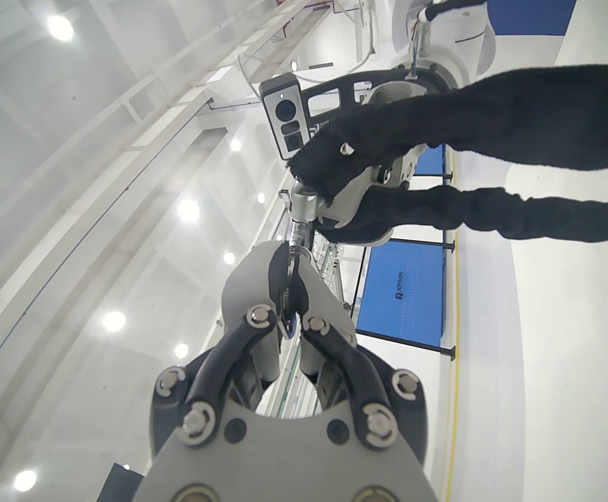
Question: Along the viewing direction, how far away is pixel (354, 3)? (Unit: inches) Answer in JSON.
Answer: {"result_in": 205.4}

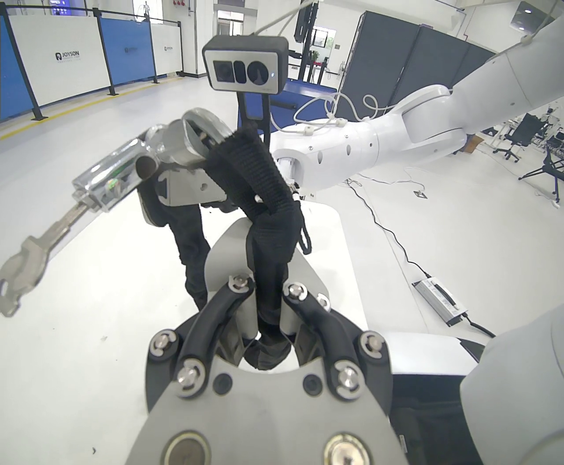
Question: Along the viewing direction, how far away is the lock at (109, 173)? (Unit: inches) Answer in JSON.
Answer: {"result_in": 3.4}

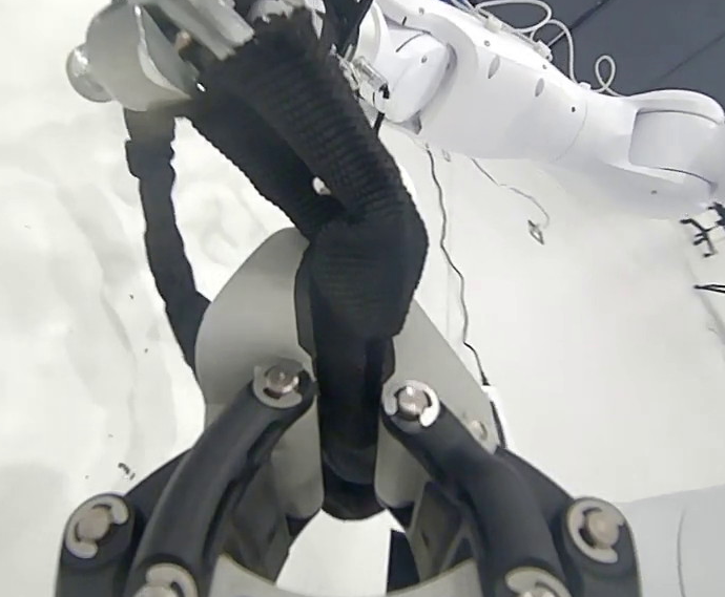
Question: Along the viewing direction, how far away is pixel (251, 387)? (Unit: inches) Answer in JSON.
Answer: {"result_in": 3.6}

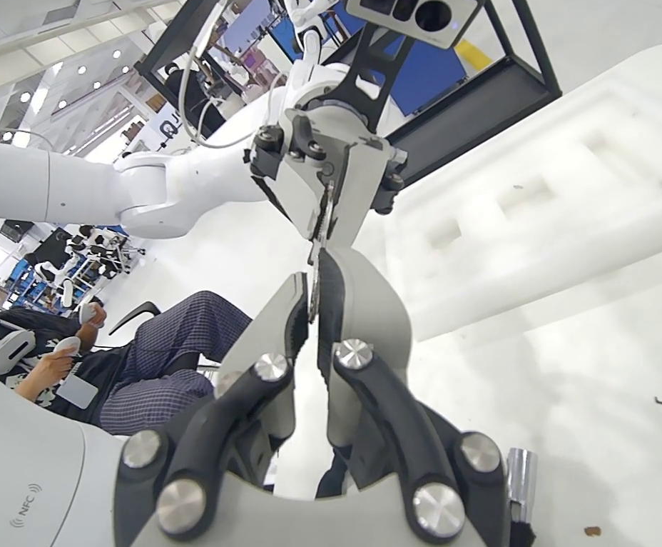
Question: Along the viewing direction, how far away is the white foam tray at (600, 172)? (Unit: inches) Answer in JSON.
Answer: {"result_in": 12.2}

